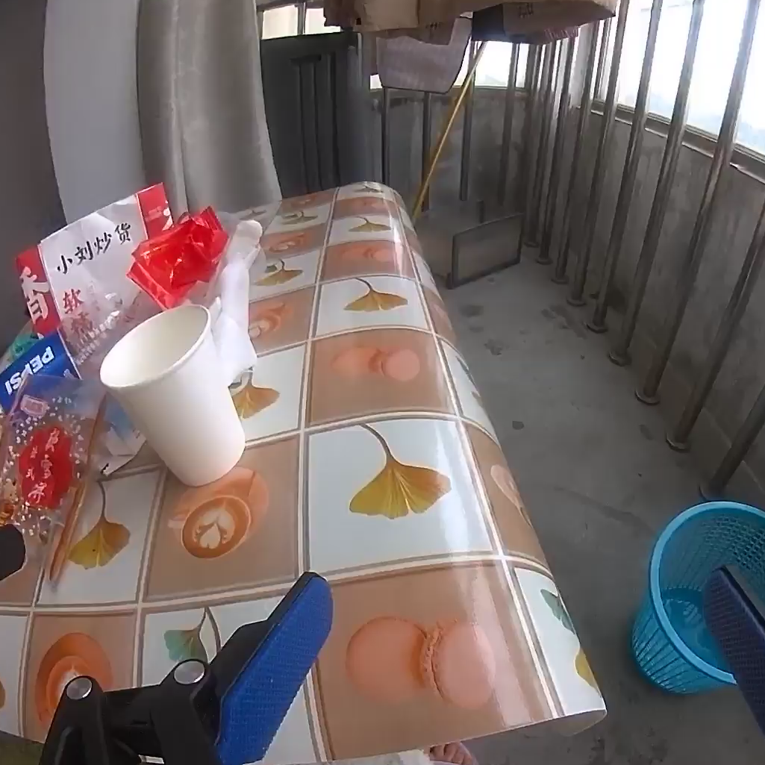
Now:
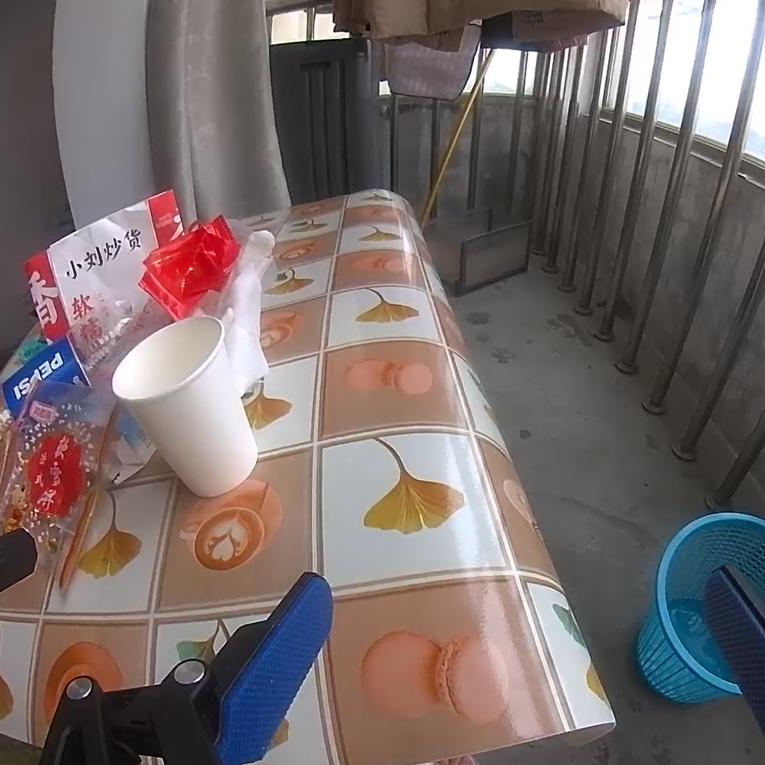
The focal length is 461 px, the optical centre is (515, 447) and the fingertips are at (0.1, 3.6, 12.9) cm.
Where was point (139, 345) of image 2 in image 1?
[128, 335]
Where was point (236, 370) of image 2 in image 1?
[223, 359]
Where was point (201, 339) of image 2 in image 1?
[187, 326]
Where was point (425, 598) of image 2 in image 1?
[412, 583]
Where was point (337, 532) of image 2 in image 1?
[323, 518]
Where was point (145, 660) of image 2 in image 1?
[134, 650]
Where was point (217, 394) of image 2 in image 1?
[204, 382]
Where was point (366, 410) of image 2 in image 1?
[354, 397]
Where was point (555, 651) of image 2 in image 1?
[543, 636]
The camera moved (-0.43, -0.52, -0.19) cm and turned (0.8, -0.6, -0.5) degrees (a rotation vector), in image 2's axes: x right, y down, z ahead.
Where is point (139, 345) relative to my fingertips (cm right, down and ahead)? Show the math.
Match in image 1: (128, 335)
Lens distortion: too large to triangulate
Depth: about 19.2 cm
Right of the camera: about -21.3 cm
Down from the camera: about -5.8 cm
Offset = (right, down, depth) - fingertips = (-21.3, -5.8, 19.2) - (0.1, 3.6, 12.9) = (-21.4, -9.4, 6.3) cm
Between the fingers? no
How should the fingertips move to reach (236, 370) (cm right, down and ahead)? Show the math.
Match in image 1: (223, 359)
Lens distortion: too large to triangulate
Depth: about 25.4 cm
Right of the camera: about -17.9 cm
Down from the camera: about -5.0 cm
Offset = (right, down, depth) - fingertips = (-17.9, -5.0, 25.4) - (0.1, 3.6, 12.9) = (-18.0, -8.6, 12.5) cm
Between the fingers? no
